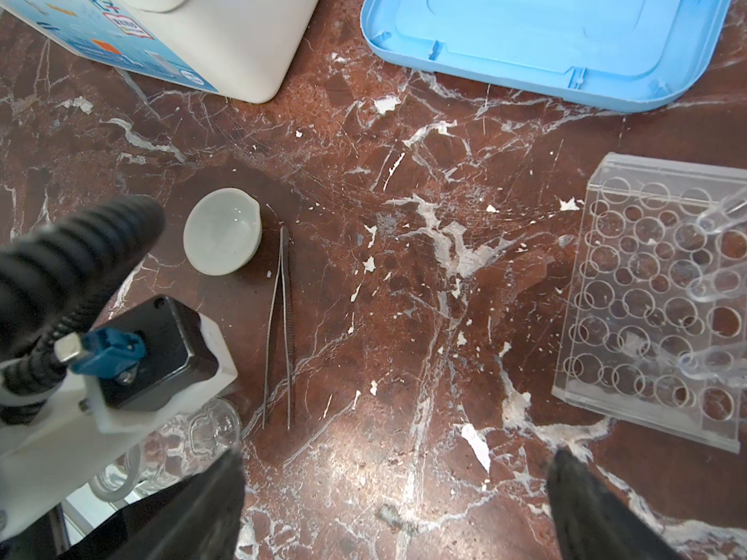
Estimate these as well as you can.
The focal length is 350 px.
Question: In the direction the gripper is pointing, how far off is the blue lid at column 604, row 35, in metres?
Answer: About 0.224 m.

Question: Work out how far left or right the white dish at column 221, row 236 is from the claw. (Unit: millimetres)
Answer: Left by 132 mm.

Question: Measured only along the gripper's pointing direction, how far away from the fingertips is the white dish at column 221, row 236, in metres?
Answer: About 0.196 m.

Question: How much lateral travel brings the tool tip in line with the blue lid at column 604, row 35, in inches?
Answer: Right by 6.1 in.

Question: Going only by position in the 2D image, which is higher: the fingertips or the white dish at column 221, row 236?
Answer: The white dish at column 221, row 236.

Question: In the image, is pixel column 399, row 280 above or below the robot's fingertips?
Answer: Above.

